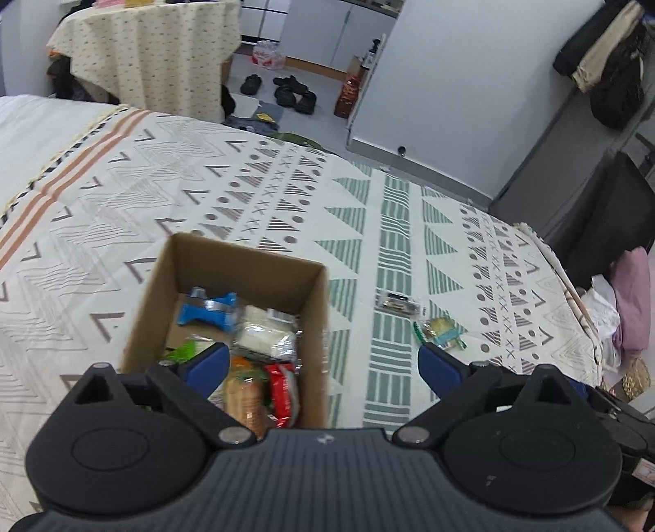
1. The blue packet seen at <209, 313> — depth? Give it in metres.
About 0.285 m.
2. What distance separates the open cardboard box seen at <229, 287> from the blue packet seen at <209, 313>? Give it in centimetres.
About 3.7 cm.
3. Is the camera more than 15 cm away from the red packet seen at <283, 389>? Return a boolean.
True
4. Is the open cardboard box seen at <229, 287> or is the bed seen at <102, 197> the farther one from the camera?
The bed.
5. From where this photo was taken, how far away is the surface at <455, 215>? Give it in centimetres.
About 58.1 cm.
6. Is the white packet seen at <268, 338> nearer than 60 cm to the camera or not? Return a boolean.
True
